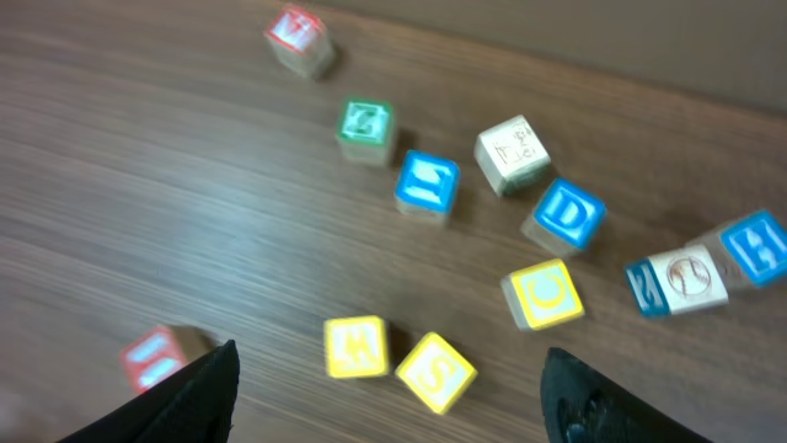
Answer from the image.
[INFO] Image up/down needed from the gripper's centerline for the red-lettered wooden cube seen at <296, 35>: Up
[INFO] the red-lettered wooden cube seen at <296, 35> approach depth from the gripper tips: 0.228 m
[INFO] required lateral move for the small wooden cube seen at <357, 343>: Left
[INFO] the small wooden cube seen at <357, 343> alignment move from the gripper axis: Left by 0.018 m and down by 0.076 m
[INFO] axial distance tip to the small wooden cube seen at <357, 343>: 0.092 m
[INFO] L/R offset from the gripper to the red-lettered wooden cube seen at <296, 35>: Left by 0.065 m
